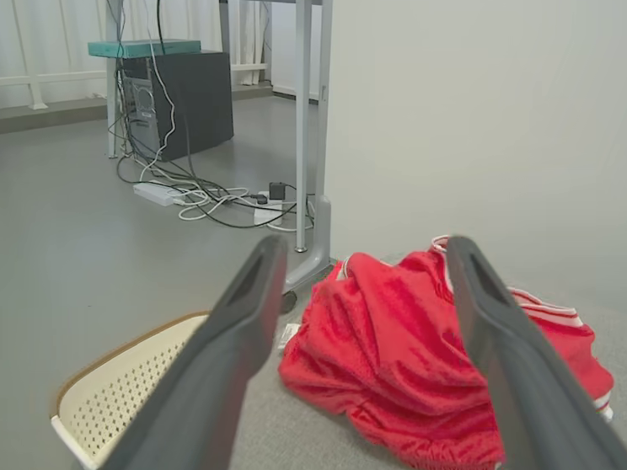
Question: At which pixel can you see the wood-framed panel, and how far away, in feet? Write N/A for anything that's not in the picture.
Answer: N/A

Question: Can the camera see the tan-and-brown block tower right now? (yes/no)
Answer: No

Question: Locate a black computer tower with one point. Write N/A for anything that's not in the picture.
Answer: <179, 100>

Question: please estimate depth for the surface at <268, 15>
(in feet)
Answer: 10.8 ft

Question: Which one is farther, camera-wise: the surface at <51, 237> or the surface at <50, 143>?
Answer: The surface at <50, 143>

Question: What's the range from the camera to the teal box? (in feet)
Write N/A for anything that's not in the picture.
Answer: 5.5 ft

